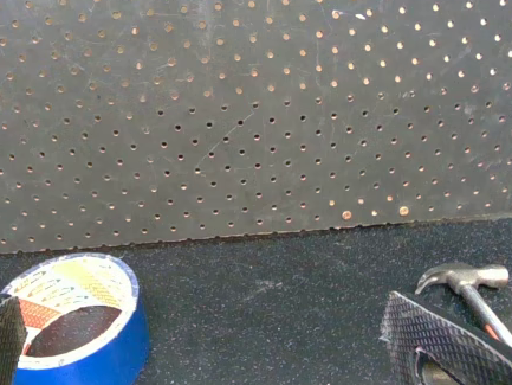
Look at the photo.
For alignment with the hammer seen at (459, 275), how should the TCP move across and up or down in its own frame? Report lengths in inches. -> The sideways and vertical offset from the gripper's axis to the hammer seen at (459, 275) is 7.1 inches right and 4.6 inches down.
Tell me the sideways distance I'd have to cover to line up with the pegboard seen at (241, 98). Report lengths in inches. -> Taken left-right from the claw, the pegboard seen at (241, 98) is located 1.0 inches right.
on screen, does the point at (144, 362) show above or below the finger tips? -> In the picture, the point at (144, 362) is below the finger tips.
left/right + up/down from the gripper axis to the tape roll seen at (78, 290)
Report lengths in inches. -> The alignment correction needed for the tape roll seen at (78, 290) in the gripper's frame is 3.7 inches left and 5.1 inches down.
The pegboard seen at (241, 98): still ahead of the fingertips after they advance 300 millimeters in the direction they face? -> No
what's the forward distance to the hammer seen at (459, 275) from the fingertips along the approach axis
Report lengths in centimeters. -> Along the gripper's pointing direction, the hammer seen at (459, 275) lies ahead of the fingertips by 14.1 centimeters.
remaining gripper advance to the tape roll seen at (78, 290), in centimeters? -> Only counting the approach direction, the tape roll seen at (78, 290) is forward of the fingertip plane by 13.5 centimeters.
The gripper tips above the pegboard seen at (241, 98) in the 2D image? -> No.
